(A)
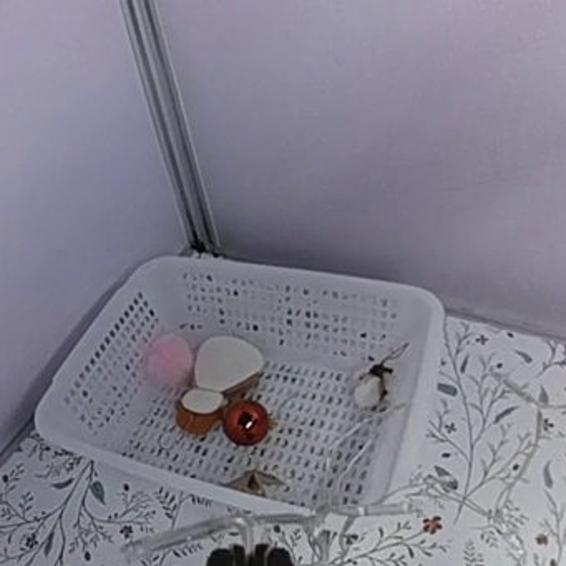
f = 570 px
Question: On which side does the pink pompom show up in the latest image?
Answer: left

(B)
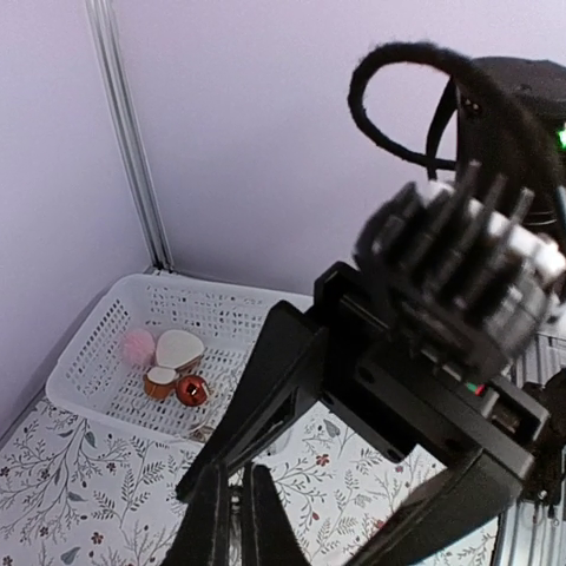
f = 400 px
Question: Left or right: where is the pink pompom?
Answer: left

